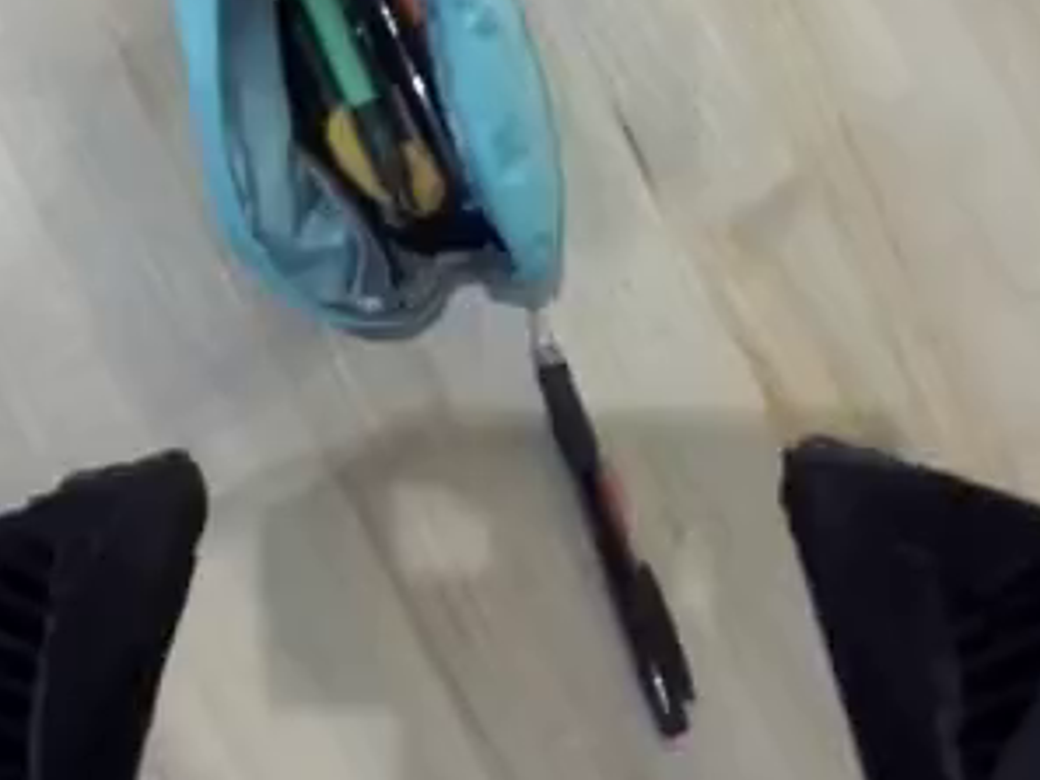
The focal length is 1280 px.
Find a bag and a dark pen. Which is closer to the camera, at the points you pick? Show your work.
Bag: pixel (348, 61), depth ≈ 37.3 cm
Dark pen: pixel (611, 554), depth ≈ 41.4 cm
Comparison: 37.3 < 41.4
Closer to the camera: bag
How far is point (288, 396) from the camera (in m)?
0.41
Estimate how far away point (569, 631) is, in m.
0.42
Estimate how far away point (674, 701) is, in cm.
41.3
